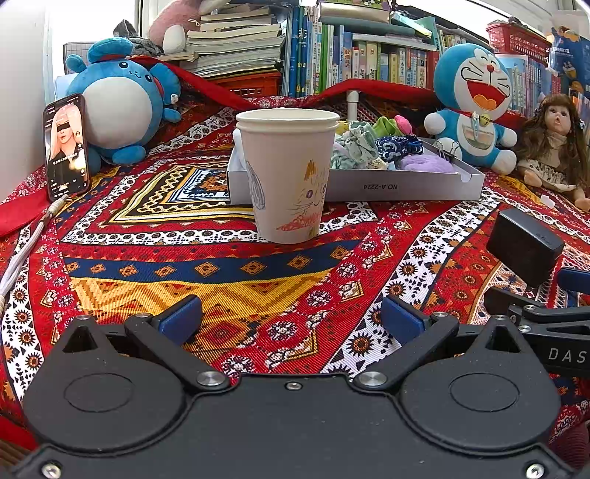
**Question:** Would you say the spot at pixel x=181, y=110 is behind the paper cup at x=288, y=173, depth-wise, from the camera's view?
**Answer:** Yes

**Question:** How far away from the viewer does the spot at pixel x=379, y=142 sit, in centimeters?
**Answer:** About 33.7 cm.

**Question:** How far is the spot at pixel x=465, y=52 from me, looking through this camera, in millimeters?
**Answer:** The spot at pixel x=465, y=52 sits about 326 mm away.

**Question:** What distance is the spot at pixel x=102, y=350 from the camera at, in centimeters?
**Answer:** Its depth is about 6.1 cm.

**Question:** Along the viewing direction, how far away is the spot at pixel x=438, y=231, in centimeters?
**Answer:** It's about 22.8 cm away.

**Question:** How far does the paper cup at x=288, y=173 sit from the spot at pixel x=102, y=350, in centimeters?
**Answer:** About 15.1 cm, straight-line.

